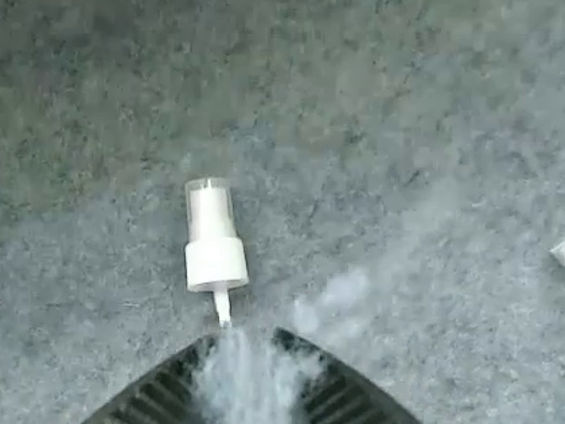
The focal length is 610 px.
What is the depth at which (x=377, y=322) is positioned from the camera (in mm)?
230

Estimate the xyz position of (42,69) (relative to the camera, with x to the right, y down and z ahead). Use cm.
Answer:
(-10.3, -6.1, 26.2)

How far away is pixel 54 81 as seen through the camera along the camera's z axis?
10.26 inches

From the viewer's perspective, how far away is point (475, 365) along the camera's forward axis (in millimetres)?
224

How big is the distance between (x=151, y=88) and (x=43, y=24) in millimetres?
58

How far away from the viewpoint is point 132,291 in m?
0.240

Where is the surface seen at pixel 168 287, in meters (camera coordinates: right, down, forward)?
(-0.045, 0.030, 0.239)

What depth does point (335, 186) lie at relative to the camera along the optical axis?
0.241 meters

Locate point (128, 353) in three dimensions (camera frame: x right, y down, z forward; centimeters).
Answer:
(-6.1, 5.6, 23.5)

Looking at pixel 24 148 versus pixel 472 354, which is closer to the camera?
pixel 472 354

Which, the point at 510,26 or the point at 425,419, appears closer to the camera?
the point at 425,419

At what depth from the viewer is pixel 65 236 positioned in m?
0.247

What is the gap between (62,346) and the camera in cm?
23.8

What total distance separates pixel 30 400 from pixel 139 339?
5.0 centimetres

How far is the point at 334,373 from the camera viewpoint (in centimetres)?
11.2

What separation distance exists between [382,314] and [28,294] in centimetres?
14.2

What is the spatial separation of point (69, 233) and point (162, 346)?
2.40 inches

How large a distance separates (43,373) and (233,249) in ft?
0.305

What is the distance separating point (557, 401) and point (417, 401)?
0.161 feet

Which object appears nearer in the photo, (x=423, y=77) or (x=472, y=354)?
(x=472, y=354)

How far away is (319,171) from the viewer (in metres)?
0.243
